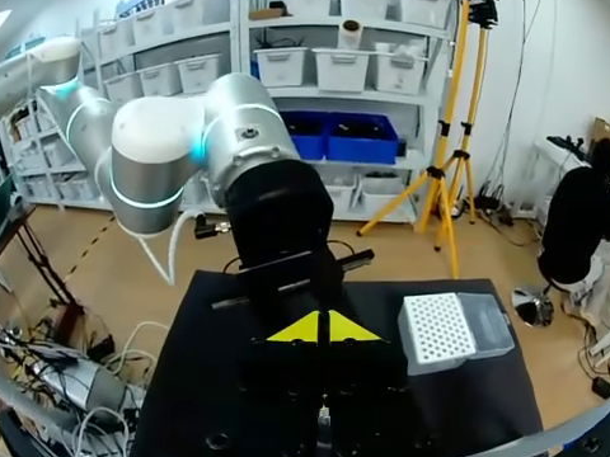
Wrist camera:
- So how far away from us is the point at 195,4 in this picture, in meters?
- Around 1.029 meters.
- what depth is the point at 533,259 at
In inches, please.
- 60.5 inches, roughly.
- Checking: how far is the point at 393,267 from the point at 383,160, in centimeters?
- Around 66.5 centimeters.
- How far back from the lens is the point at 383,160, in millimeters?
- Roughly 1490 millimeters.
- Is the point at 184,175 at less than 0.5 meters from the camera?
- yes
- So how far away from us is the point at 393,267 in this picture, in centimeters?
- About 161.7 centimeters.
